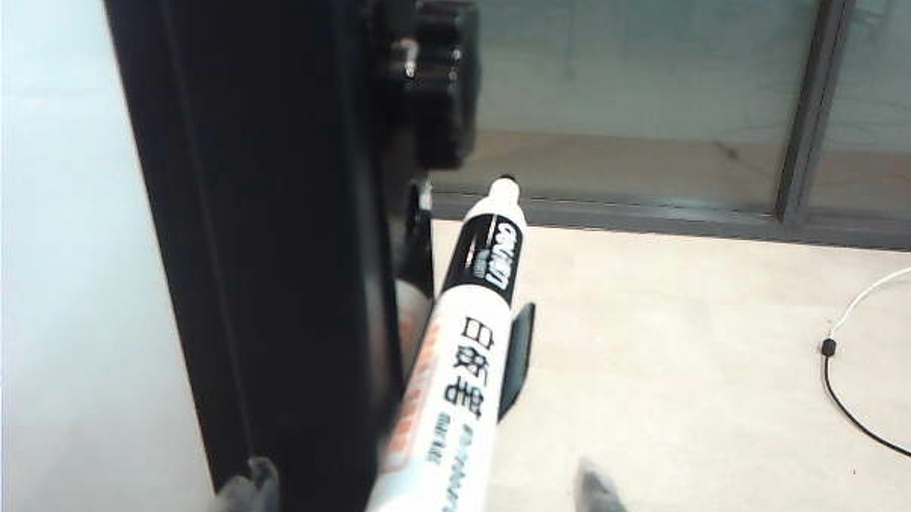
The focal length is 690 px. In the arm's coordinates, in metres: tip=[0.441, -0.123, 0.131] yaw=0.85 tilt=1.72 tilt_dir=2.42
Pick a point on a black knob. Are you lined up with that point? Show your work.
Black knob: at (434, 62)
Where the gripper would land if it went straight down: (427, 485)
Gap right in the image ≈ 0.000 m
Gap up in the image ≈ 0.006 m
Image right, in the arm's axes = (cos(yaw), sin(yaw)) = (cos(0.85), sin(0.85)) = (0.660, 0.751)
Image up, in the arm's axes = (-sin(yaw), cos(yaw)) = (-0.751, 0.660)
Move = gap right × image right + gap up × image up = 0.000 × (0.660, 0.751) + 0.006 × (-0.751, 0.660) = (-0.005, 0.004) m
Goal = tip + move = (0.441, -0.123) + (-0.005, 0.004) = (0.436, -0.119) m
Distance to move = √((-0.005)² + 0.004²) = 0.006 m
Lined up (within 0.02 m)? 0.006 < 0.02, so yes
